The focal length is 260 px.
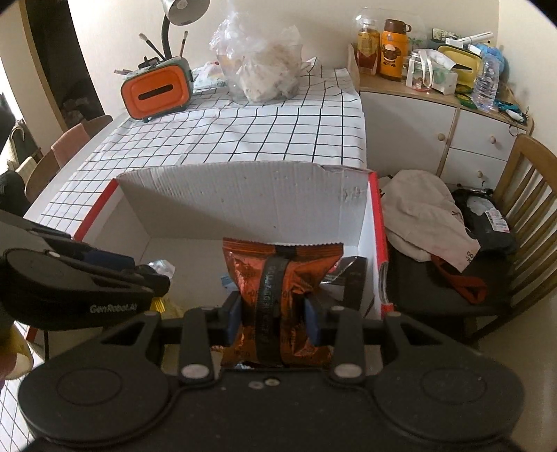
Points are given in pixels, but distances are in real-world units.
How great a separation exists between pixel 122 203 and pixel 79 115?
3.70 meters

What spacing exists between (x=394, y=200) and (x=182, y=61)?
27.32 inches

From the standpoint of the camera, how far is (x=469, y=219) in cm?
60.9

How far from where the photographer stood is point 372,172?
8.01 inches

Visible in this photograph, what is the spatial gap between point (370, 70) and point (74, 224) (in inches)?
33.17

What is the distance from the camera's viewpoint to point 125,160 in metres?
0.50

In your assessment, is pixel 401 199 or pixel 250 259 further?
pixel 401 199

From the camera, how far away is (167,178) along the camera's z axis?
253mm

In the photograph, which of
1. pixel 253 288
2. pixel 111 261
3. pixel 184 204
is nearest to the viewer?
pixel 253 288

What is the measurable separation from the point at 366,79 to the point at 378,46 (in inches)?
4.86

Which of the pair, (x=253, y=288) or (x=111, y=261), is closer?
(x=253, y=288)

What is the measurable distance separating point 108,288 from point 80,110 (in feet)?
12.92

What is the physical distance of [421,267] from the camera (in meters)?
0.58

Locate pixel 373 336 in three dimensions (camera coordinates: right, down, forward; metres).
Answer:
(0.036, 0.036, 0.083)

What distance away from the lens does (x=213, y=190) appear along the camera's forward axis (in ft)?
0.84

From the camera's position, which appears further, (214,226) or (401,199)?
(401,199)

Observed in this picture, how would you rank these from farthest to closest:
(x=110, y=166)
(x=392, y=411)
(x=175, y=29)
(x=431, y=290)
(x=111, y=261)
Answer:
(x=175, y=29)
(x=431, y=290)
(x=110, y=166)
(x=111, y=261)
(x=392, y=411)

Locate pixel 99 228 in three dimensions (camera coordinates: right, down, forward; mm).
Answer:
(-186, -8, 233)

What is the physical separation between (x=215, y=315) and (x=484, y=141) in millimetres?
850

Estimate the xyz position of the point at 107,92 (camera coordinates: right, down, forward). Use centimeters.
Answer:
(-87.0, -75.9, 100.1)

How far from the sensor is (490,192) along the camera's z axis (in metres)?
0.64

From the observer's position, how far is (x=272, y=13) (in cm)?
66.3

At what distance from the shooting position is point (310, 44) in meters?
0.73
